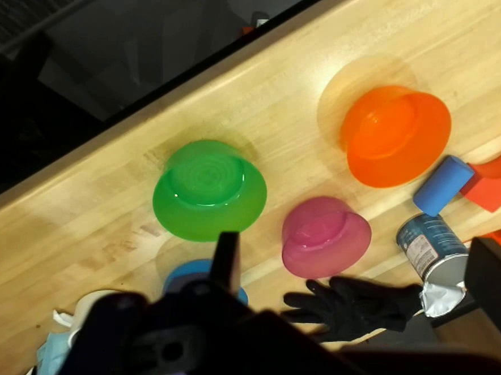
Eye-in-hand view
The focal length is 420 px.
| estimated width of the pink plastic bowl at (327, 231) | 116 millimetres |
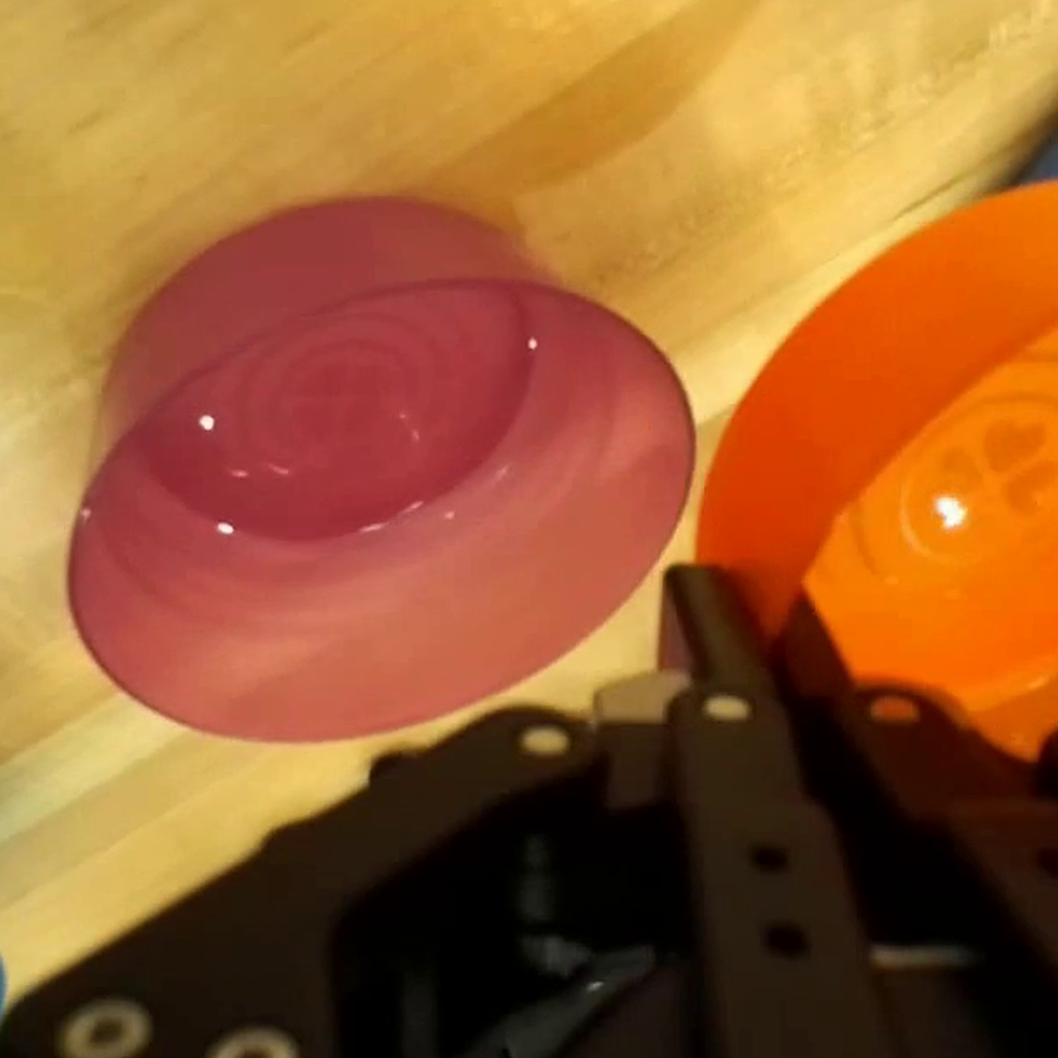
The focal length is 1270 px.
| estimated width of the pink bowl at (398, 469) | 114 millimetres |
